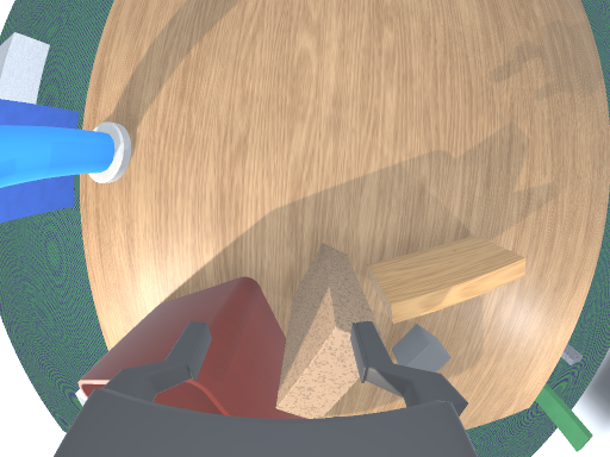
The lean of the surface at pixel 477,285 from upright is 89°.
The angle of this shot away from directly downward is 12°.
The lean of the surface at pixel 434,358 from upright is 90°.
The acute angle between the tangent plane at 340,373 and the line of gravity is 90°.
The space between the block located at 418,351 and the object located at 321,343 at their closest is 13.8 centimetres.
